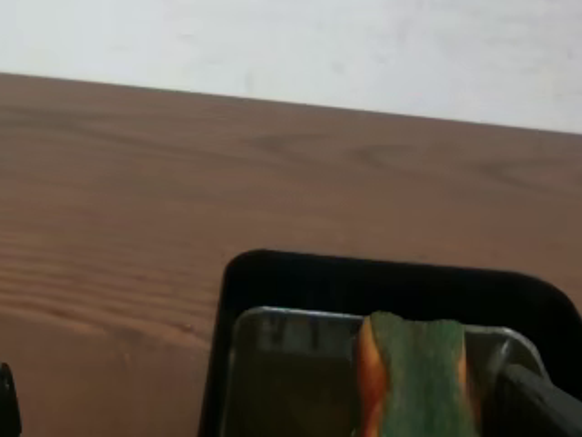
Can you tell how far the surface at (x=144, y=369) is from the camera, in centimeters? 30.4 centimeters.
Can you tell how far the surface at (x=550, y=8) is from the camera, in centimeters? 54.2 centimeters.
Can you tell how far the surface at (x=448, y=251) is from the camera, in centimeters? 42.0 centimeters.
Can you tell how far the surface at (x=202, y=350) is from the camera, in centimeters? 32.0 centimeters.
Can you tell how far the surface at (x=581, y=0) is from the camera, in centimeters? 53.8 centimeters.
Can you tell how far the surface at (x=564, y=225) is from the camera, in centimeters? 46.3 centimeters.
